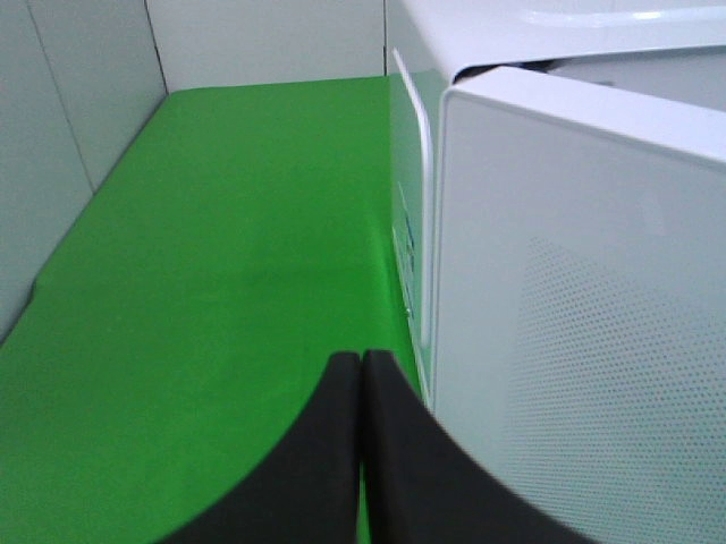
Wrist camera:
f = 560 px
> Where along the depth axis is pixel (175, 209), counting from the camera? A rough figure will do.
approximately 70 cm
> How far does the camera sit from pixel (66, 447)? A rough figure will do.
approximately 40 cm
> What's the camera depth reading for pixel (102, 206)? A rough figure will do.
approximately 71 cm
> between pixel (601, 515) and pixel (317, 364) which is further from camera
pixel (317, 364)
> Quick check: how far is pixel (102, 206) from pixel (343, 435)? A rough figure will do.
approximately 71 cm
